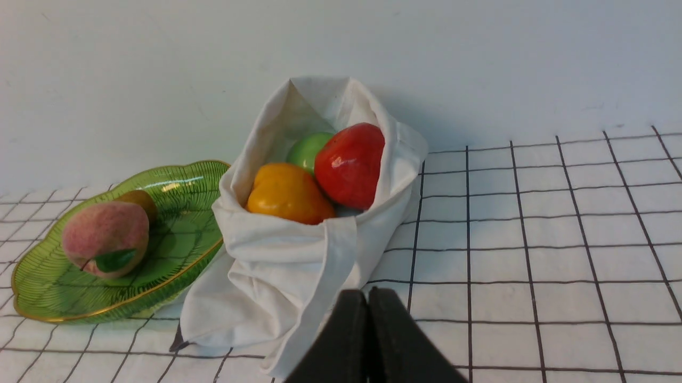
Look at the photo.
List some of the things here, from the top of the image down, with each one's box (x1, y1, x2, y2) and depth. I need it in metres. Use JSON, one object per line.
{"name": "white cloth bag", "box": [180, 77, 428, 378], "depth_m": 0.408}
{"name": "red apple", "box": [314, 123, 385, 210], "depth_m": 0.427}
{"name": "green apple", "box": [286, 132, 334, 176], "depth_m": 0.489}
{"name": "green oval plate", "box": [12, 161, 229, 323], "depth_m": 0.546}
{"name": "brown kiwi", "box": [115, 190, 158, 224], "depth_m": 0.556}
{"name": "peach", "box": [62, 201, 150, 279], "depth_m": 0.467}

